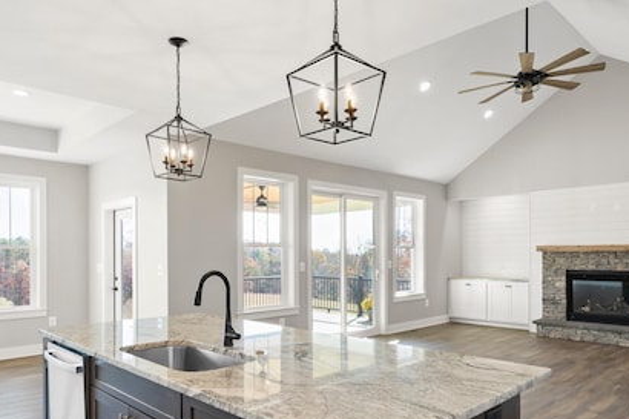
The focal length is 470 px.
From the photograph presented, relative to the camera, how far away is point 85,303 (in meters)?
6.46

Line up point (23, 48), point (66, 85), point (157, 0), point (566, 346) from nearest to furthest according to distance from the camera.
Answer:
point (157, 0)
point (23, 48)
point (66, 85)
point (566, 346)

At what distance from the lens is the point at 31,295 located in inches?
238

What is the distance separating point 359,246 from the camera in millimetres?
7399

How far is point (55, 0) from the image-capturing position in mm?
2572

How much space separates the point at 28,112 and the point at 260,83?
10.0 ft

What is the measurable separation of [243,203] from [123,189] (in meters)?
1.55

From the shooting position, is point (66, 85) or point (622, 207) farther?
point (622, 207)

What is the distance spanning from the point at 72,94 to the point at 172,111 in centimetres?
88

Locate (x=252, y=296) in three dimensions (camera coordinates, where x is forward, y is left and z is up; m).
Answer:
(5.84, 0.80, -1.11)

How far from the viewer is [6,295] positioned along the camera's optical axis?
5.83 m

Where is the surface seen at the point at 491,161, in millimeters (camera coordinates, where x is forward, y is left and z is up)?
(8603, -3063, 794)

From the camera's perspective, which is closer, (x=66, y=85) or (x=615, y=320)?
(x=66, y=85)

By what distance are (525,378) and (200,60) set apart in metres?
2.89

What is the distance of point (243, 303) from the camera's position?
5.62 metres

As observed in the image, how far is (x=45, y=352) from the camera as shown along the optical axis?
2668 mm

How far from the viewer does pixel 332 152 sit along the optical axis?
651cm

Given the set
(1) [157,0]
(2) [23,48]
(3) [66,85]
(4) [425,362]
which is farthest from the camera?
(3) [66,85]

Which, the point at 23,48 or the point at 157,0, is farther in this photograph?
the point at 23,48

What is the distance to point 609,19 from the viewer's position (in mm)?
5691

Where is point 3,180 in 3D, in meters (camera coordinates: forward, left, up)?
(5.88, 4.03, 0.37)

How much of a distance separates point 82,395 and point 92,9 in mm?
2112

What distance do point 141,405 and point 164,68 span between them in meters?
2.56
